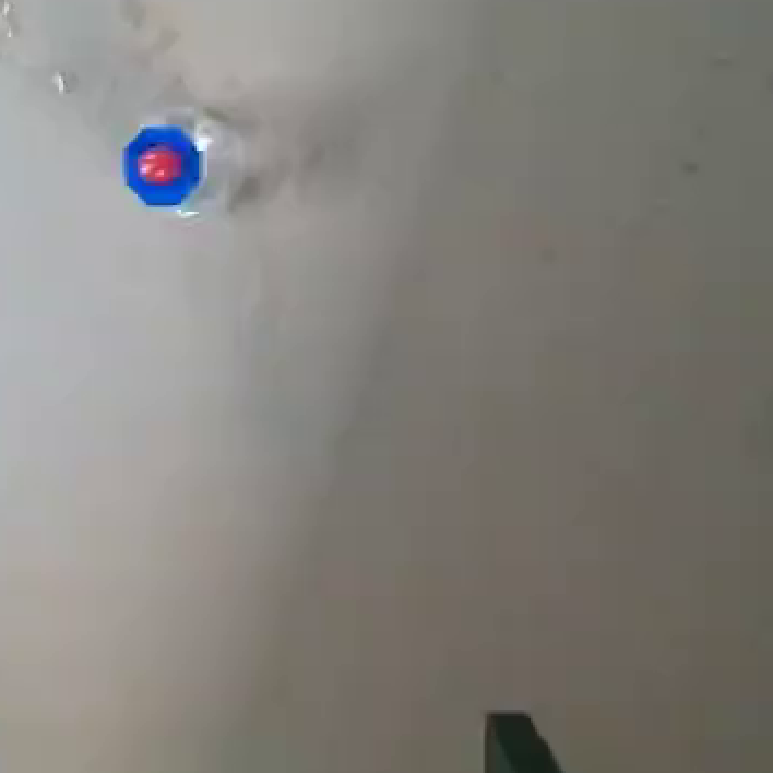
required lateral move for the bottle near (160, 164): left
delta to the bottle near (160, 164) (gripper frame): 1.9 inches to the left / 5.6 inches up / 9.1 inches forward
